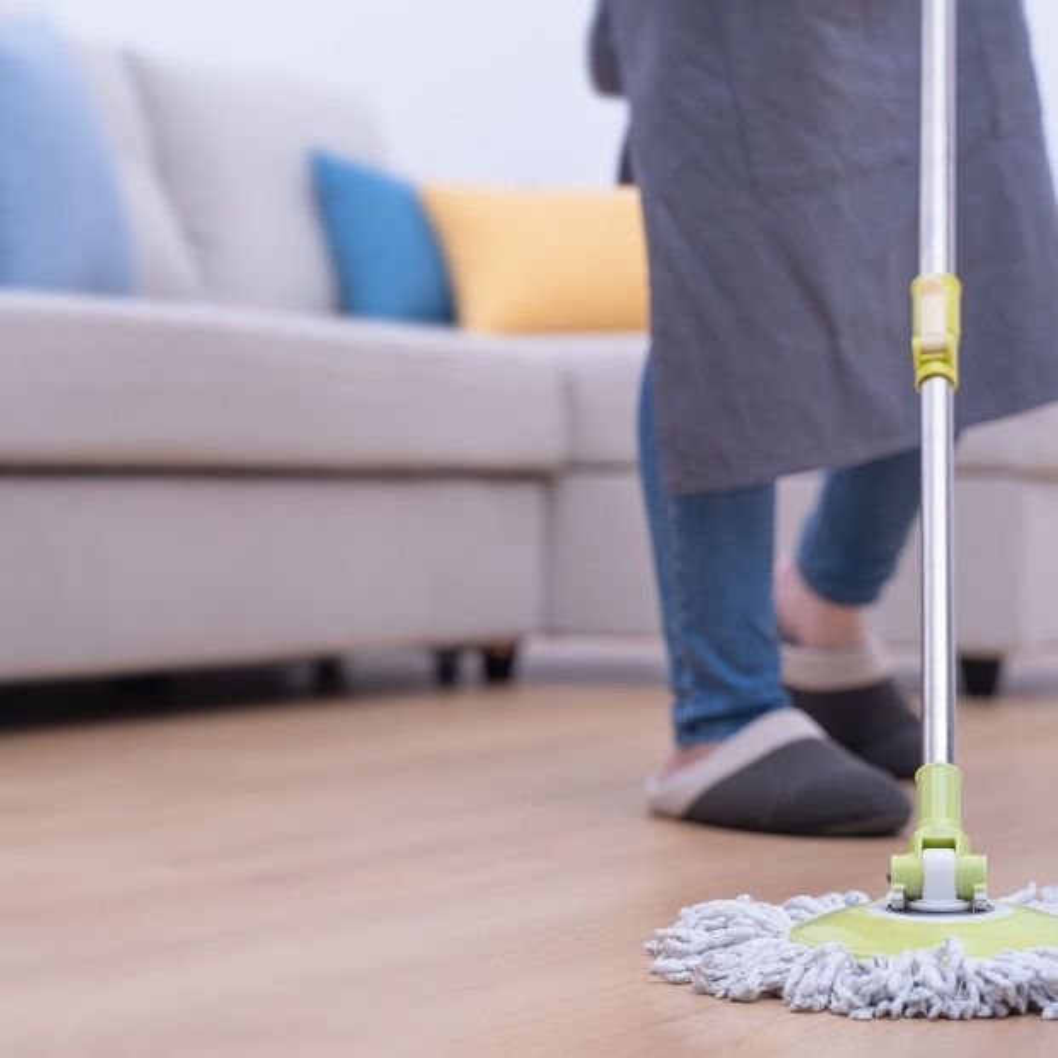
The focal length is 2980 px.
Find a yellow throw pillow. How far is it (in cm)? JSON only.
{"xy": [542, 258], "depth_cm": 492.1}
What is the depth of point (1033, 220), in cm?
303.4
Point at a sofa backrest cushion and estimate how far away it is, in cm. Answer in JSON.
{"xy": [247, 178], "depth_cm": 491.1}
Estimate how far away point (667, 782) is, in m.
3.065
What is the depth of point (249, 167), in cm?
492.1
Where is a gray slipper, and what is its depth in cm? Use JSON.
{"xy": [782, 784], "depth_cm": 298.6}
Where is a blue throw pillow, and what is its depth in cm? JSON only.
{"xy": [380, 242], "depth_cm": 493.5}
